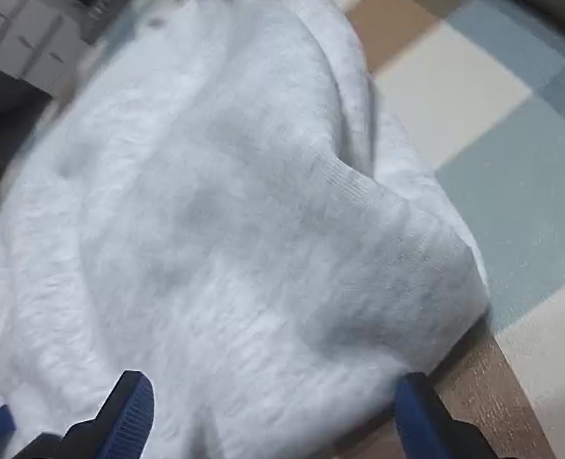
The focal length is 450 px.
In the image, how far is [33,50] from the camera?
1.383 metres

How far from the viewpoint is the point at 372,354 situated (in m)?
0.117

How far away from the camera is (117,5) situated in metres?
1.237

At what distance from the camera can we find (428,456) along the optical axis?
0.088m

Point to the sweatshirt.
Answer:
(205,228)

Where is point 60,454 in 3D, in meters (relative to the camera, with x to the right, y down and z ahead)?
(-0.046, 0.047, 0.077)

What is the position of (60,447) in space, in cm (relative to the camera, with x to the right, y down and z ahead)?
(-4.8, 4.6, 7.9)

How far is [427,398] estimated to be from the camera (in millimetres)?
99

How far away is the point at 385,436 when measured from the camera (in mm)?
125

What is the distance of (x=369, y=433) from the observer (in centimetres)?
12.8

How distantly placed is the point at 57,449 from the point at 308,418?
6.7 centimetres

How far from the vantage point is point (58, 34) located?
1.385 metres
